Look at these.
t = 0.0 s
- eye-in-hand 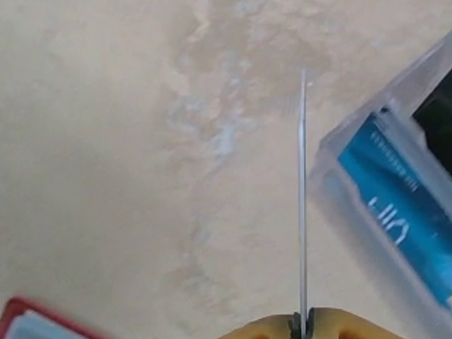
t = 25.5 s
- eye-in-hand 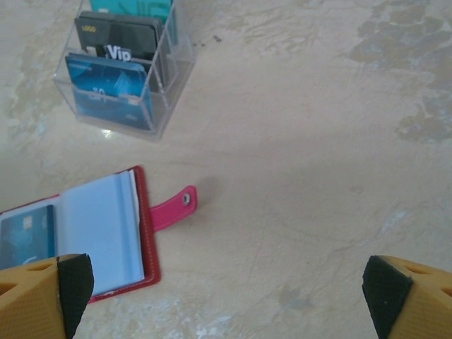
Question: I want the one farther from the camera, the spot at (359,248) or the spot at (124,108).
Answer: spot at (124,108)

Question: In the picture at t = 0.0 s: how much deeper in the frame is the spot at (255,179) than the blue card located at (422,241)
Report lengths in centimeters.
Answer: 6

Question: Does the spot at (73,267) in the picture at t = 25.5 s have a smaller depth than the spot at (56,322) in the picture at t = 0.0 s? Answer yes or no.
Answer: Yes.

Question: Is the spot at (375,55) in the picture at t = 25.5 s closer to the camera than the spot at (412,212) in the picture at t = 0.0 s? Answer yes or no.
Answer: No.

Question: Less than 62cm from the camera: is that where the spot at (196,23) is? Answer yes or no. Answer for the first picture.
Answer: Yes.

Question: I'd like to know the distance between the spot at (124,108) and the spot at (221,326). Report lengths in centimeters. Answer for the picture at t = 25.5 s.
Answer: 19

